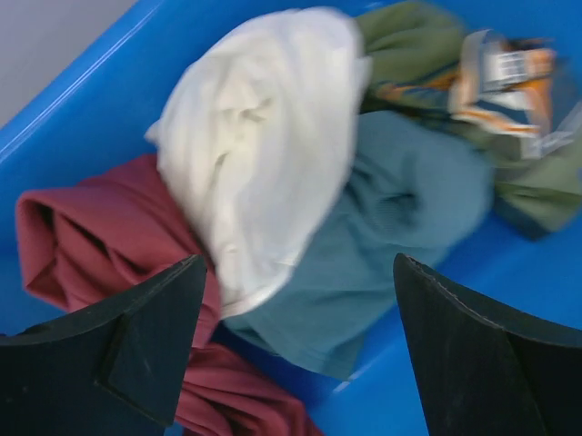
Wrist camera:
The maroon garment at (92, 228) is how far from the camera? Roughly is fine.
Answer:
~212 millimetres
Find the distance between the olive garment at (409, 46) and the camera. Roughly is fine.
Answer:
~212 millimetres
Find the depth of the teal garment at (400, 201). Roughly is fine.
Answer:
~204 millimetres
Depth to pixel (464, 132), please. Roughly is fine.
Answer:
~197 millimetres
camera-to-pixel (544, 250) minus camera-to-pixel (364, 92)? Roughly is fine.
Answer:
~37 millimetres
